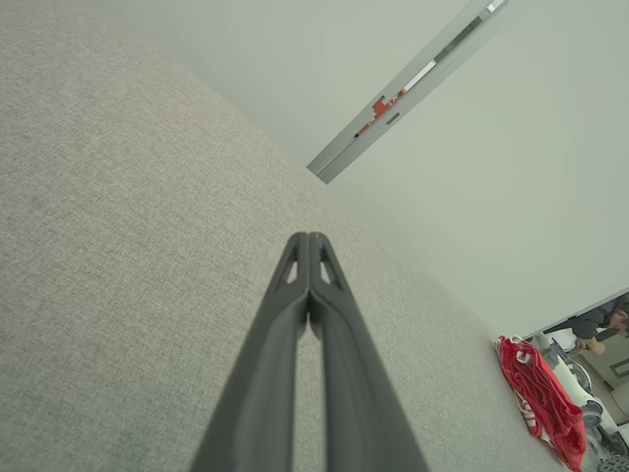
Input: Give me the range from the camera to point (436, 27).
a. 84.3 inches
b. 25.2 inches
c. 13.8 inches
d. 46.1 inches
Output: b
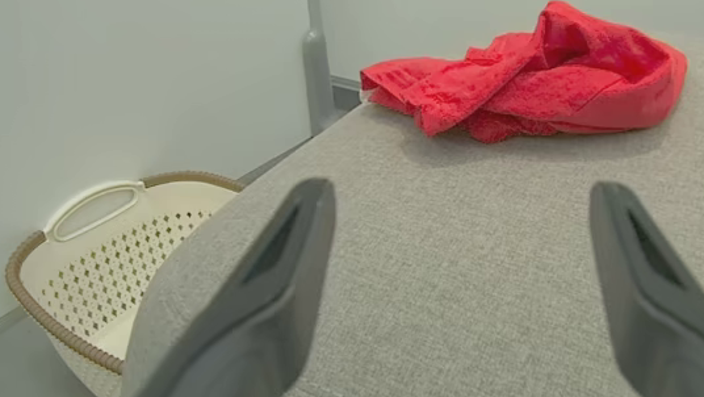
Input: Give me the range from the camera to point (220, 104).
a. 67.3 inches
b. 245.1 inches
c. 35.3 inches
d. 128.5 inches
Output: c
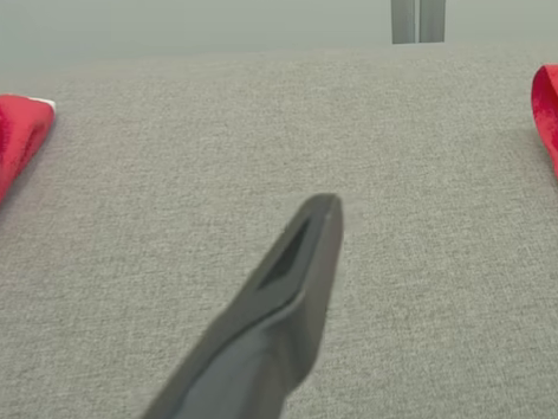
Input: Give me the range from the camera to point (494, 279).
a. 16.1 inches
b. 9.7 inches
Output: b
